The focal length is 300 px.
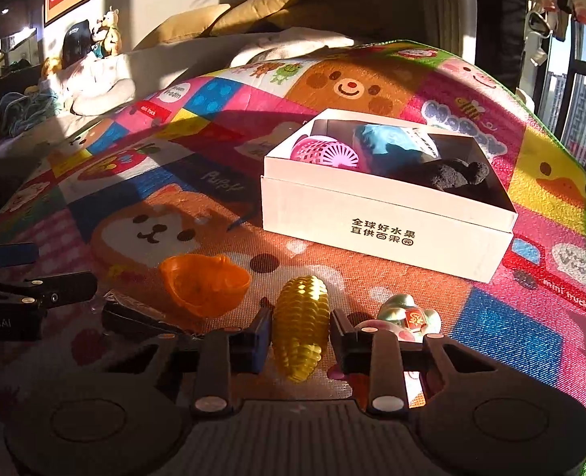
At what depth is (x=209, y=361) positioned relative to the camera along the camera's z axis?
73 millimetres

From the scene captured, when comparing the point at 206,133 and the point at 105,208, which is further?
the point at 206,133

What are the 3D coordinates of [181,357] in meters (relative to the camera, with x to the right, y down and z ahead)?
(-0.033, 0.035, 0.080)

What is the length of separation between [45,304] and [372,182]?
0.220 meters

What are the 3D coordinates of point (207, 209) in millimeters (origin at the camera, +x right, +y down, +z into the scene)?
(-85, -28, 290)

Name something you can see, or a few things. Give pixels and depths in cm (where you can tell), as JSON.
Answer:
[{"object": "black plush", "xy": [456, 177], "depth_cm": 21.6}, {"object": "yellow toy corn cob", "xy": [302, 318], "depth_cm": 12.5}, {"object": "orange bowl-shaped toy", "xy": [204, 285]}, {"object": "pink mesh ball", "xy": [323, 154]}, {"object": "small pastel figurine", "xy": [411, 315], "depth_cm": 15.0}, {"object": "white open box", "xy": [375, 213], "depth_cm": 21.2}]

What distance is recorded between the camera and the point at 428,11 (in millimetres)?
723

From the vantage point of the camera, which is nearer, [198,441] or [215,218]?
[198,441]

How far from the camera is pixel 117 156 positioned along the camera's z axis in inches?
16.66

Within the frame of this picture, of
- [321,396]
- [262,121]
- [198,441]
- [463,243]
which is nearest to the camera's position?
[198,441]

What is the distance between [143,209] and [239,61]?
0.806m

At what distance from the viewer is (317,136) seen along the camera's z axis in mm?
281

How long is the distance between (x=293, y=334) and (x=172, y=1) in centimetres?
179.1

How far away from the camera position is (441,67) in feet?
1.463

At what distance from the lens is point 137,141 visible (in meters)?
0.511

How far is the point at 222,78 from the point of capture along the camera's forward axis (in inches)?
21.61

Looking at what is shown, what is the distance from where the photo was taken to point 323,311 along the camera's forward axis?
130mm

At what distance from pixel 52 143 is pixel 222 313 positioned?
48.32 inches
